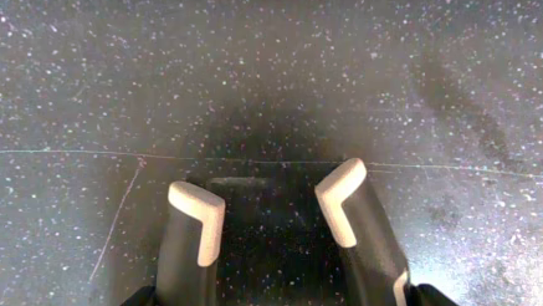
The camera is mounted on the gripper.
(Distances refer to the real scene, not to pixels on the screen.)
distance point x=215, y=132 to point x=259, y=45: 0.9 inches
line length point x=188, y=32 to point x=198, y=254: 2.0 inches
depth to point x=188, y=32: 3.8 inches
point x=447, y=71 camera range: 3.9 inches
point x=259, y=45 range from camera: 3.8 inches
